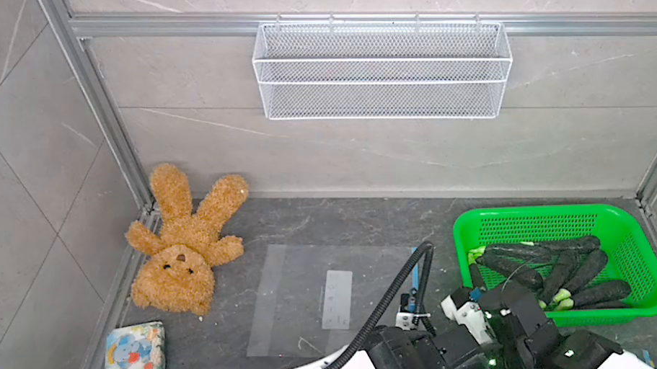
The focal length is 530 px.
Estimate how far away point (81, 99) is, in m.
1.021
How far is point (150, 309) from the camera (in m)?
1.012
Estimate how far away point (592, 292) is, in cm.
101.9
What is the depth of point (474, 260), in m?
1.079
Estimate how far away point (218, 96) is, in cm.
106.2
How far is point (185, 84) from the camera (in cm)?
104.1
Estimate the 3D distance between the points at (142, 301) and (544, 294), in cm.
76.8
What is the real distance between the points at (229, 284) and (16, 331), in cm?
37.1
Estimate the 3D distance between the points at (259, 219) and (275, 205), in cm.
5.3
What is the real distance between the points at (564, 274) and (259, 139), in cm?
70.4
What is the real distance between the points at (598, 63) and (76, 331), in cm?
111.5
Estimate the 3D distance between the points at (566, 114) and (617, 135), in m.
0.140
